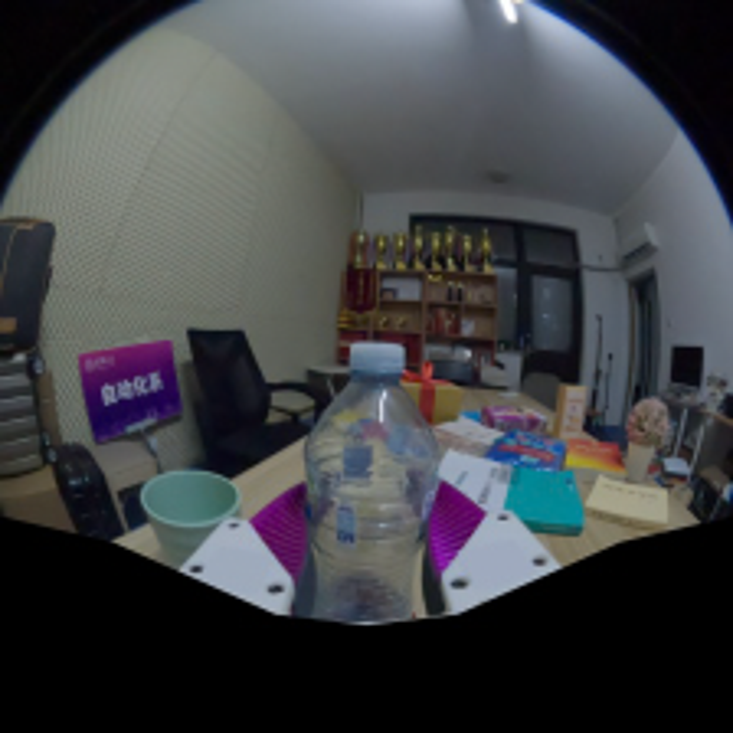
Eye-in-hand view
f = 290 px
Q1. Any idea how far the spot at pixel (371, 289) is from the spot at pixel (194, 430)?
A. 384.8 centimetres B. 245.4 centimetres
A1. B

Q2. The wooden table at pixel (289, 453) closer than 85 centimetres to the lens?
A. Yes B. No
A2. A

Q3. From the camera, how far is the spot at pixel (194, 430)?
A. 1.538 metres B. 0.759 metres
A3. A

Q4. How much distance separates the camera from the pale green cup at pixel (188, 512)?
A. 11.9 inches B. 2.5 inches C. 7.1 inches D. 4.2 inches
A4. C

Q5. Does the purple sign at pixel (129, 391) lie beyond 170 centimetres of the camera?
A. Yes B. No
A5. B

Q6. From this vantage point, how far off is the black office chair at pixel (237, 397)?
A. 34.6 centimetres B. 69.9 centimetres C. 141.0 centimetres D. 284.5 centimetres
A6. C

